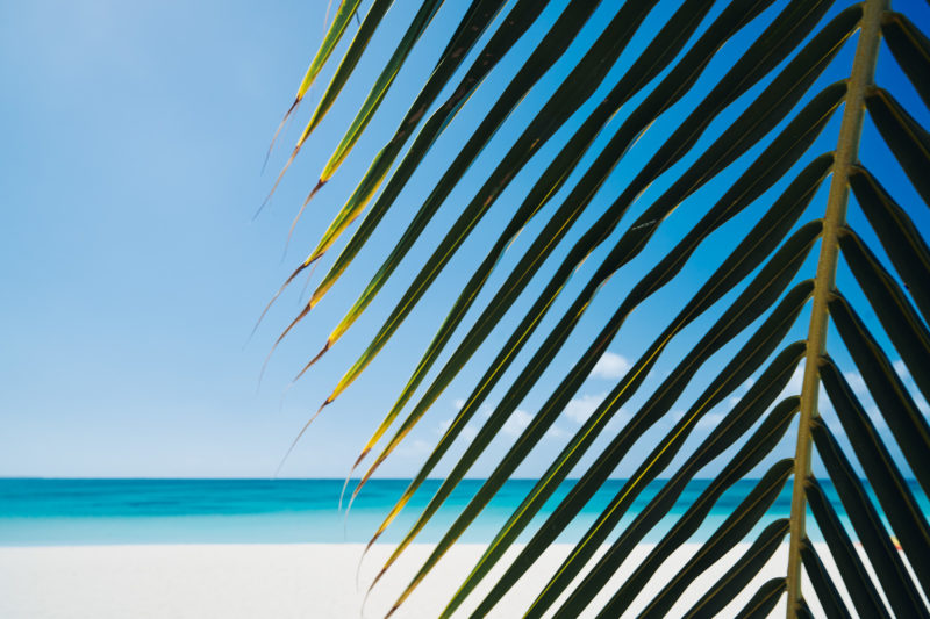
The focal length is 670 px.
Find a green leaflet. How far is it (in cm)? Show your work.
Pixel: (656, 213)
Edges: (363, 477), (855, 18)
Size in the image = sqrt((855 - 363)^2 + (477 - 18)^2) = 673 px
Actual size ≈ 60.0 cm
Distance from the camera = focal length * actual size / size in the image = 670 * 60.0 / 673 = 59.7 cm
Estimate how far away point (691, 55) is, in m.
0.546
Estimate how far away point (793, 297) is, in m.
0.674
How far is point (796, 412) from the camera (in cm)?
70.6
